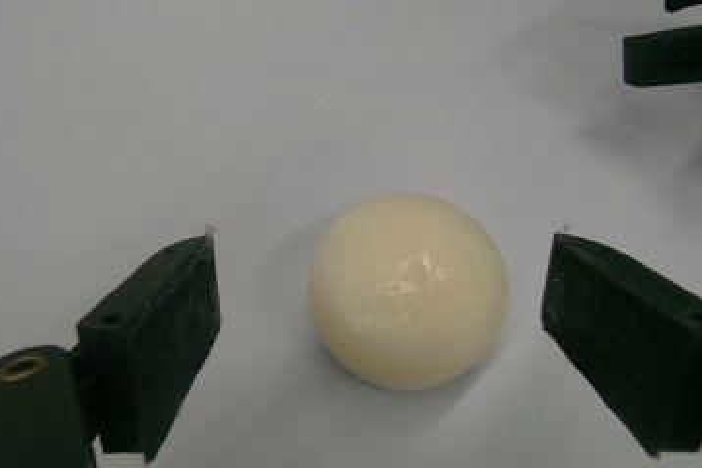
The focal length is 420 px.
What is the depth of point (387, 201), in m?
0.149
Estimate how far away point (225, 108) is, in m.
0.223
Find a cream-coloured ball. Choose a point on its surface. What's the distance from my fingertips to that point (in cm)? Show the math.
Where the fingertips would meet: pixel (373, 262), depth ≈ 11.4 cm
Cream-coloured ball: pixel (408, 277), depth ≈ 13.2 cm
Forward = object depth - fingertip depth = 13.2 - 11.4 = 1.8 cm
Right of the fingertips ≈ 1.2 cm
Down from the fingertips ≈ 0.6 cm
Distance = √(forward² + right² + down²) = √(1.8² + 1.2² + 0.6²) = 2.2 cm
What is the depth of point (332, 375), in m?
0.150
